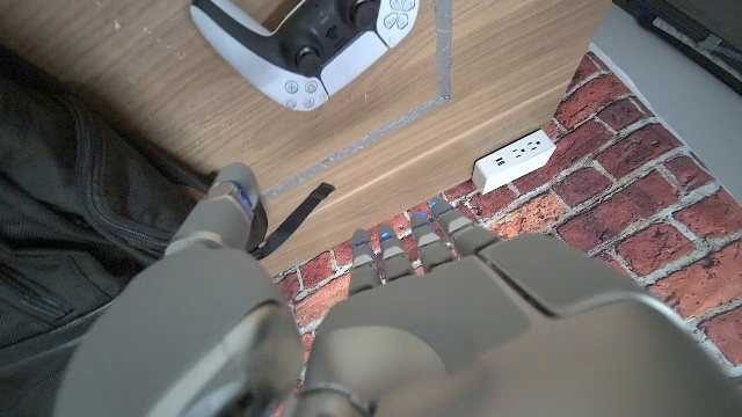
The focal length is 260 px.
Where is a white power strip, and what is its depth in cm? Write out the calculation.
Position in the image: (514, 161)
Edge pixels: (505, 146), (520, 176)
Apparent size = √((520 − 505)² + (176 − 146)²) = 34 px
True size ≈ 7.1 cm
Distance = focal length × true size ÷ apparent size = 260 × 7.1 ÷ 34 = 54.3 cm
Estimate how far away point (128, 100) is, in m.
0.220
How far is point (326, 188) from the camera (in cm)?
42.1
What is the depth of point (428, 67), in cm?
30.3
